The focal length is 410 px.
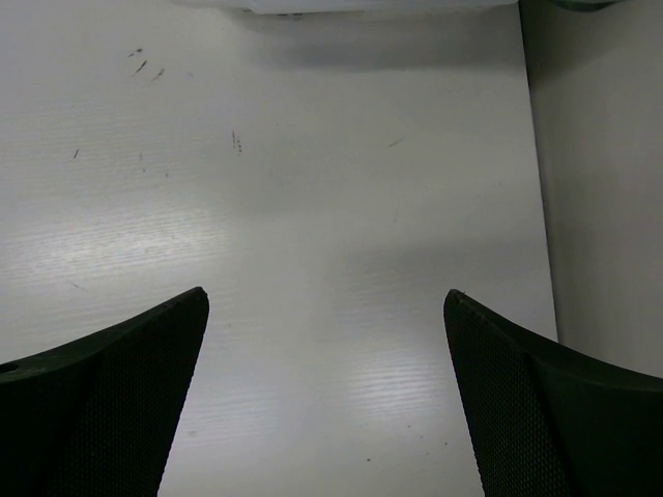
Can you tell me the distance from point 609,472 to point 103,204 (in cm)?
32.9

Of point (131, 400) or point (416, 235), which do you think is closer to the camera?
point (131, 400)

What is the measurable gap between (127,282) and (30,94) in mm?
153

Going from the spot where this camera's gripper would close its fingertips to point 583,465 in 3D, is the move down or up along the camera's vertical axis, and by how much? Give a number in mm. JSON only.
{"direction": "down", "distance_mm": 17}

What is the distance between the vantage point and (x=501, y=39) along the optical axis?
315 millimetres

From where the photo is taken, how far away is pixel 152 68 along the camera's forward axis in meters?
0.30

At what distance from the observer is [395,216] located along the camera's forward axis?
0.32 metres

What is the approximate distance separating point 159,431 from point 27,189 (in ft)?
0.90

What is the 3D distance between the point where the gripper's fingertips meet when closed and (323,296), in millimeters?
166

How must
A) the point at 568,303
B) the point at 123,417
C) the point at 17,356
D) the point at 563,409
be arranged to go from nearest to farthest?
the point at 563,409, the point at 123,417, the point at 17,356, the point at 568,303

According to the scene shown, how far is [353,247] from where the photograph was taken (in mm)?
314

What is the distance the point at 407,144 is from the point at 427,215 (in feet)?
0.19

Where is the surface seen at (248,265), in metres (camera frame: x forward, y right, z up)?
(0.309, -0.070, -0.015)

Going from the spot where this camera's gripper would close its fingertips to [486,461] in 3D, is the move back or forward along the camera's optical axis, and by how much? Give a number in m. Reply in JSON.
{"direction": "back", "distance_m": 0.044}

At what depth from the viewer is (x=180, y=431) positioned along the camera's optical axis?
31.0cm

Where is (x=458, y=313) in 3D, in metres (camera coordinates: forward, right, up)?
(0.130, 0.038, -0.022)

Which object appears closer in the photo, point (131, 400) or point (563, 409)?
point (563, 409)

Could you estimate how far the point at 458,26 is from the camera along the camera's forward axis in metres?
0.31

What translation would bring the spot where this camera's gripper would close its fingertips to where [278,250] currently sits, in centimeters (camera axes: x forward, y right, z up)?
(16.1, -4.2, 1.6)

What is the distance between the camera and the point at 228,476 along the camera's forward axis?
0.32m

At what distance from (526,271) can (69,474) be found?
1.048 ft

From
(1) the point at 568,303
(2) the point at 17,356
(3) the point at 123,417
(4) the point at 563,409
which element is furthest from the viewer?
(1) the point at 568,303

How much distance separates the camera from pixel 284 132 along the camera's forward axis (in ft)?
1.00

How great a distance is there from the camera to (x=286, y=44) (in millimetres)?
304

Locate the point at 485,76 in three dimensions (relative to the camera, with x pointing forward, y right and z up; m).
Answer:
(0.315, 0.113, 0.132)

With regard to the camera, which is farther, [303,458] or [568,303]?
[568,303]

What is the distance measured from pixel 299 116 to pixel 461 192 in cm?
13.7
